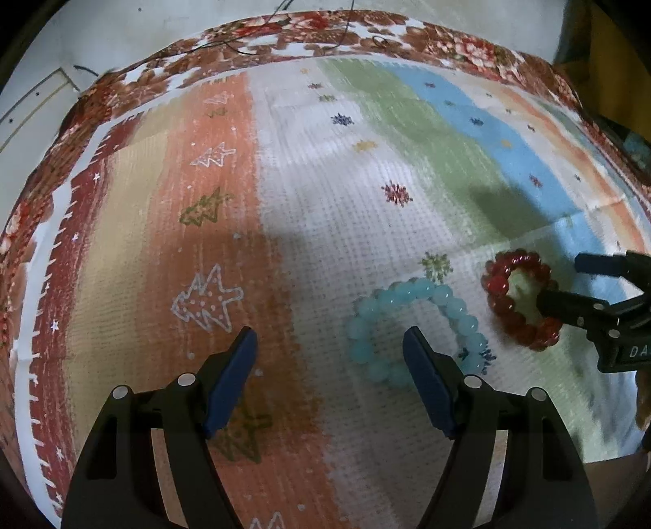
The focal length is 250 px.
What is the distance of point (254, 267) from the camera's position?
13.4cm

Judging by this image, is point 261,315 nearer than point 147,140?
Yes

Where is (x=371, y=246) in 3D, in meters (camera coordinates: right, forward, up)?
(0.024, 0.142, 0.013)

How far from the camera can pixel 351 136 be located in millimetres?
199

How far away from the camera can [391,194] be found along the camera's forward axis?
0.538ft

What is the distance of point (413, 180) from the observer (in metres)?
0.173

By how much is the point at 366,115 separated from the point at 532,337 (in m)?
0.245

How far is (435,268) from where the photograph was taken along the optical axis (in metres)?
0.137

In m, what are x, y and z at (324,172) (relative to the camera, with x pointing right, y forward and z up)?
(-0.003, 0.172, 0.070)

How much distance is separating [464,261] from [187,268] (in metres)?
0.169

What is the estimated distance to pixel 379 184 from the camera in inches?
6.62

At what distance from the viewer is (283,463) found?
0.283ft

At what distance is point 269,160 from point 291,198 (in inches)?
1.92

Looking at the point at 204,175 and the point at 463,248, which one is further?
the point at 204,175

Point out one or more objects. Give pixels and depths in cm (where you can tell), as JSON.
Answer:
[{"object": "pale blue bracelet", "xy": [403, 293]}, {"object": "dark red bracelet", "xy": [519, 299]}, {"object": "striped cloth", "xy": [325, 171], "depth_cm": 17.3}, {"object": "thin dark cord", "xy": [234, 49]}]

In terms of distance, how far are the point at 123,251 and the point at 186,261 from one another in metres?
0.067

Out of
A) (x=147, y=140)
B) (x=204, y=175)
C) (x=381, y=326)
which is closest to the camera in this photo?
(x=381, y=326)

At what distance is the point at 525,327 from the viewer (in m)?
0.114
